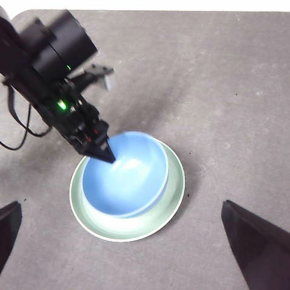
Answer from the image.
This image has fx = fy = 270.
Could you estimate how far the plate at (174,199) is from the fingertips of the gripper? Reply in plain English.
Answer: Straight-line range from the fingertips to the plate at (174,199): 336 millimetres.
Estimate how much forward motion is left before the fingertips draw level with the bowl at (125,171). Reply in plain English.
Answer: Depth-wise, along the approach, the bowl at (125,171) lies in front of the fingers by 318 millimetres.
